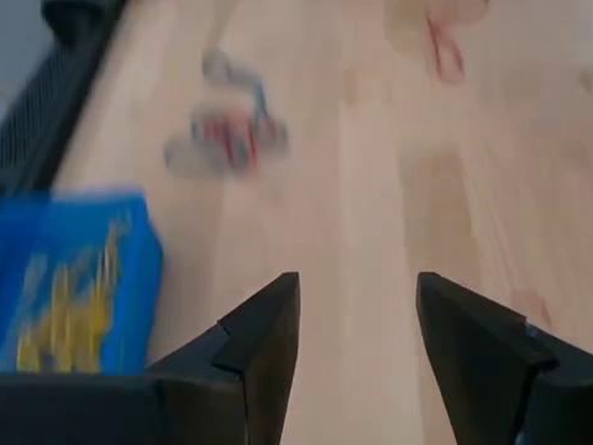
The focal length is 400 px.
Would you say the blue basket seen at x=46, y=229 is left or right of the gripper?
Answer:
left
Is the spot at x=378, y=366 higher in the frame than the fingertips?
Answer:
no
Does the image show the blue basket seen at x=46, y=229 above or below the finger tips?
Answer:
above
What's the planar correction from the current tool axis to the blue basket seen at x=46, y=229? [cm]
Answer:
left: 20.7, down: 4.2
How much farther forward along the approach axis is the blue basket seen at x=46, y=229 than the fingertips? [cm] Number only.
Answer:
16.4
